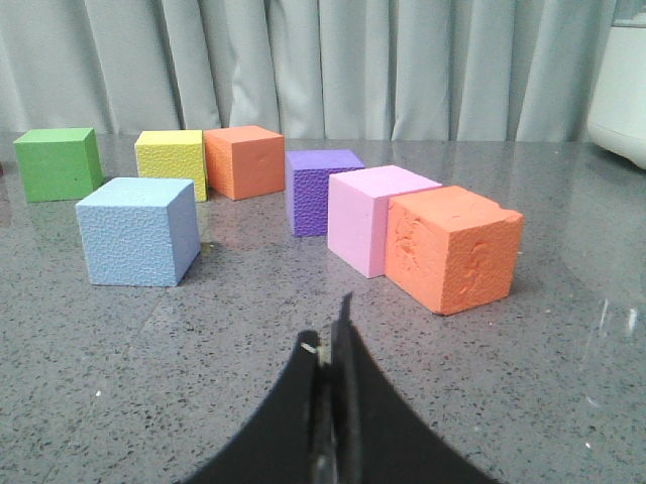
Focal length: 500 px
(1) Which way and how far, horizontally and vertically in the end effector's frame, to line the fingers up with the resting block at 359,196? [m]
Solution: You'd move 0.023 m right and 0.027 m down.
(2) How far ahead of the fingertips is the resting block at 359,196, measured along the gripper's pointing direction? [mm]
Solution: Roughly 232 mm ahead of the tips.
